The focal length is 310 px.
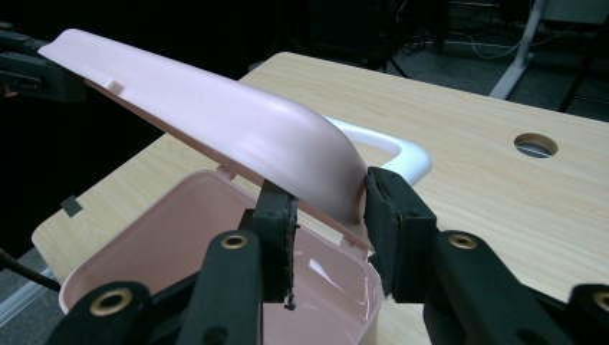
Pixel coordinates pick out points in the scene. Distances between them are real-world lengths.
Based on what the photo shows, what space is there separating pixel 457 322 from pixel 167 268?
32.2cm

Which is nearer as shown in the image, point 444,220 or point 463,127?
point 444,220

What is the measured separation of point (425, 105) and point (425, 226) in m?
0.490

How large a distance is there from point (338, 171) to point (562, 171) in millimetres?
429

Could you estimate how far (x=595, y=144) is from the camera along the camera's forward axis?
1.323 feet

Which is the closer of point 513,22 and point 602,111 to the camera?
point 602,111

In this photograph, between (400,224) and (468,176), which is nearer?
(400,224)

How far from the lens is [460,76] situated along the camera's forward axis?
159.9 cm

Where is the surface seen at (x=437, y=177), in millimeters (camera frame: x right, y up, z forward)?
(178, -6, 412)

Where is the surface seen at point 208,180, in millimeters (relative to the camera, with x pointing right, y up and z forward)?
(-93, -7, 309)

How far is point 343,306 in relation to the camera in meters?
0.310

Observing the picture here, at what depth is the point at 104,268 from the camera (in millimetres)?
271

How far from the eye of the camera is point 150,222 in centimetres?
28.9

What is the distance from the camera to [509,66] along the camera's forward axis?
1.561 meters

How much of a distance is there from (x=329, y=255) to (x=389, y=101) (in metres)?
0.376

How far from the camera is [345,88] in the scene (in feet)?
1.926

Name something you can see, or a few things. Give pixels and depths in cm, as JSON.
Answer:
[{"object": "lid", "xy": [217, 108], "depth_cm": 8.6}]

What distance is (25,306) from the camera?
3.453ft
